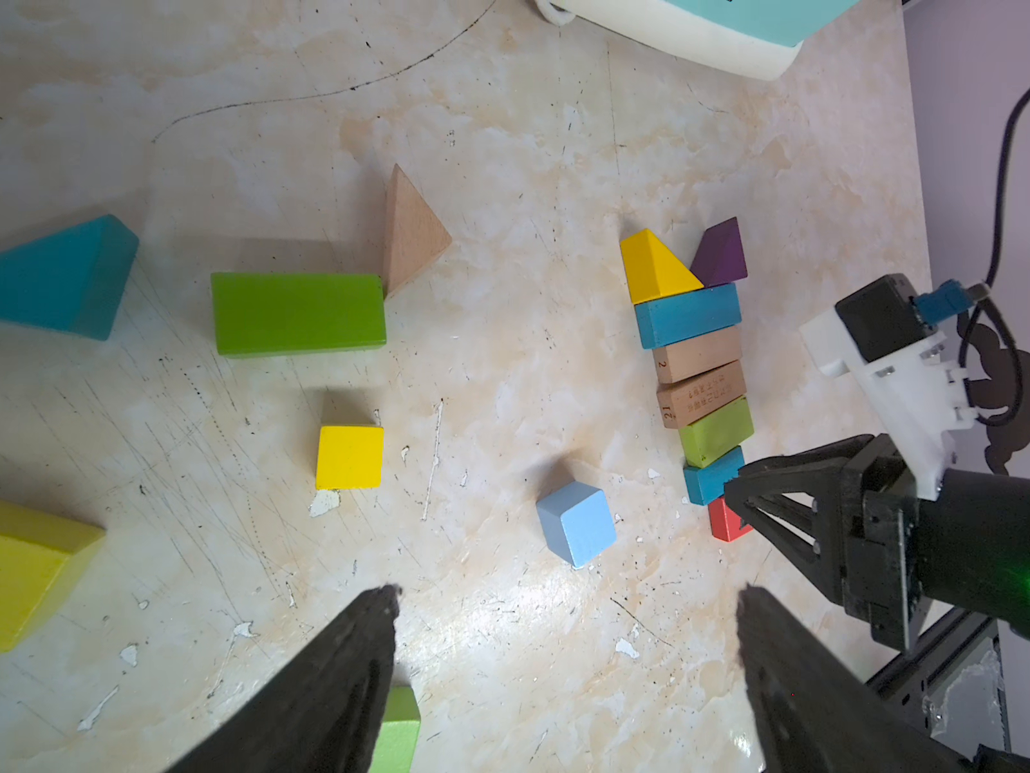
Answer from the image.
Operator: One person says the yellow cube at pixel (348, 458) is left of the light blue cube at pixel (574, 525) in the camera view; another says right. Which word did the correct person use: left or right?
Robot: left
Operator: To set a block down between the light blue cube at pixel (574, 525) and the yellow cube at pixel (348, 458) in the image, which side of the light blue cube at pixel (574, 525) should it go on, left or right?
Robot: left
